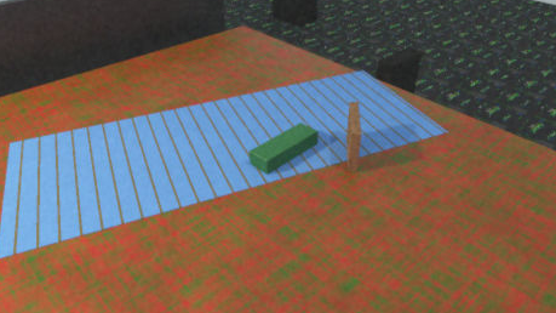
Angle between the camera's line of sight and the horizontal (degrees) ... 35°
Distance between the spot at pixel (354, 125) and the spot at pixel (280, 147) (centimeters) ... 9.3 cm
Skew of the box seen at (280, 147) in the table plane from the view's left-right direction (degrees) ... 45°
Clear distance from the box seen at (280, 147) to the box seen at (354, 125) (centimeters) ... 3.8 cm
